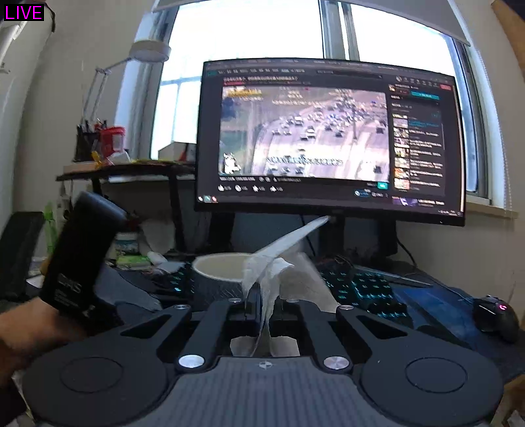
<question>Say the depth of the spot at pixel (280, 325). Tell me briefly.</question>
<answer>Depth: 0.096 m.</answer>
